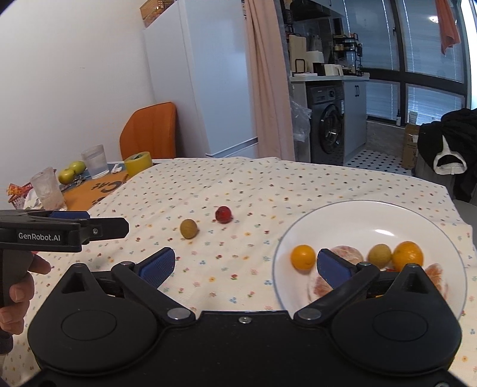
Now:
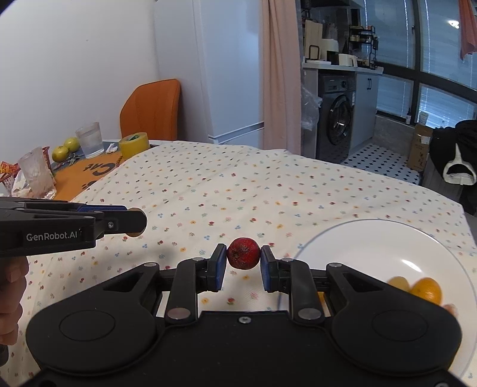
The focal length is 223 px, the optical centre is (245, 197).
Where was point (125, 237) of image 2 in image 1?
[138, 238]
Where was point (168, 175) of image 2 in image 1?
[173, 186]
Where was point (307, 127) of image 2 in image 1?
[299, 139]
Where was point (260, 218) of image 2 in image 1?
[255, 212]
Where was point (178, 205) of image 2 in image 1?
[183, 209]
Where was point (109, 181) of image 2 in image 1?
[118, 195]
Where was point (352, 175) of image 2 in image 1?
[337, 172]
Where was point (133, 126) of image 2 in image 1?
[133, 149]
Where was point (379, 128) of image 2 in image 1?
[371, 133]
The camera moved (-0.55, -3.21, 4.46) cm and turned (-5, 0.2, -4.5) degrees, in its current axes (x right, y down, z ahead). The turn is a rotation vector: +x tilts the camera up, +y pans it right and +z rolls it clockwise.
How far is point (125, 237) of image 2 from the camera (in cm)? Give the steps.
Match in image 1: (138, 238)
Lens distortion: too large to triangulate
Depth by eye ≈ 27.3 cm
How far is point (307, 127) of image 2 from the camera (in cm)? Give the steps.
Match in image 1: (299, 139)
Lens distortion: small
With the camera's turn undone = (299, 139) rotated by (5, -0.2, 4.5) degrees = (305, 122)
Shift in y = 122 − 127 = -5 px, too small to triangulate
Depth by eye ≈ 137.1 cm
